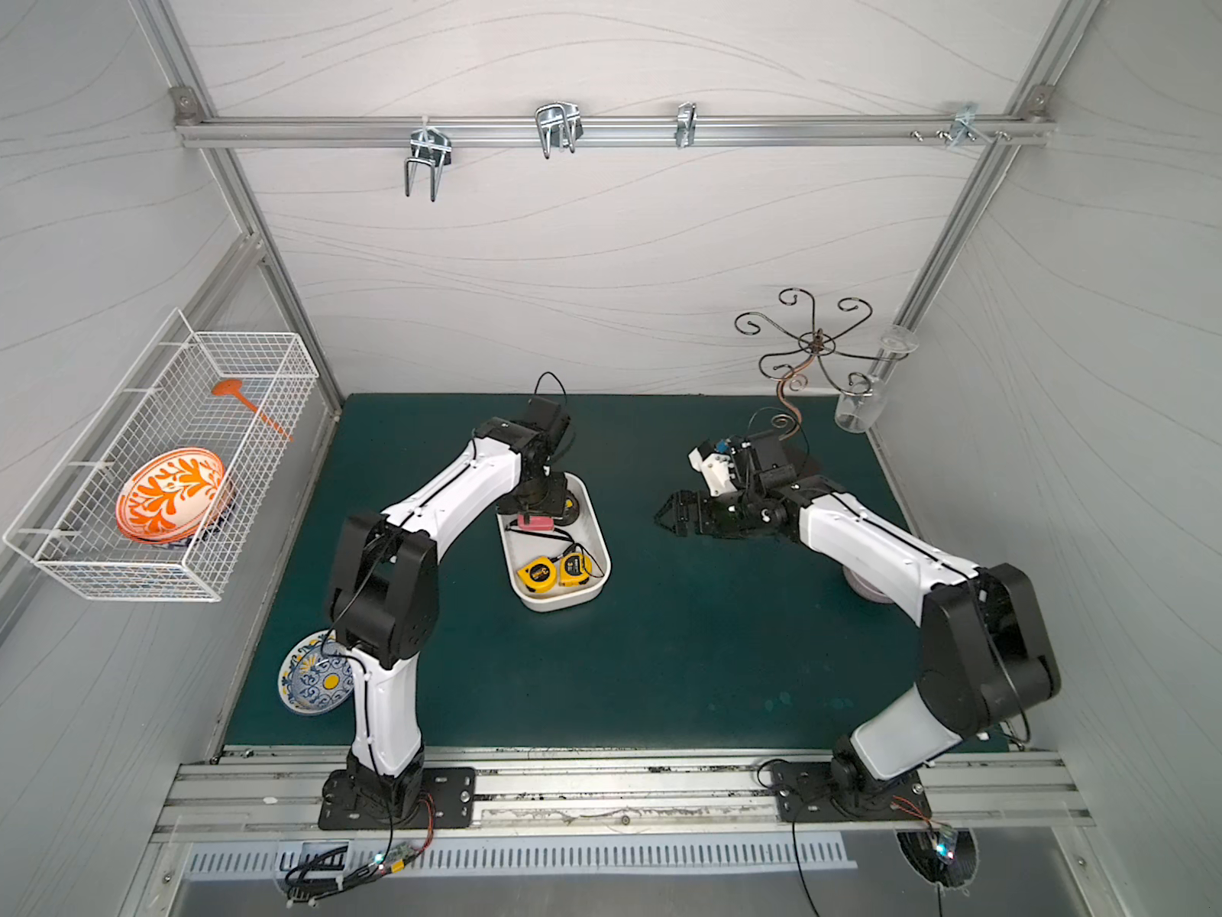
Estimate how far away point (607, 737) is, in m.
0.801
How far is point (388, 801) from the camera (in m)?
0.644
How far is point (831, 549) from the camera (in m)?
0.601
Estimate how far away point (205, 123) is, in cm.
79.0
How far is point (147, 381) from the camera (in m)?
0.699
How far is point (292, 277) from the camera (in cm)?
102.3
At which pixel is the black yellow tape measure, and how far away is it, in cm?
(575, 568), 94.1 cm
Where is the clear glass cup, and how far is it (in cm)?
(864, 398), 92.2 cm
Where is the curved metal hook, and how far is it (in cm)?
(558, 125), 78.6 cm
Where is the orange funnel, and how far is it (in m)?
(224, 387), 0.796 m
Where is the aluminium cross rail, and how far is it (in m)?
(195, 129), 0.775 m
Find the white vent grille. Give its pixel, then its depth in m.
(678, 853), 0.714 m
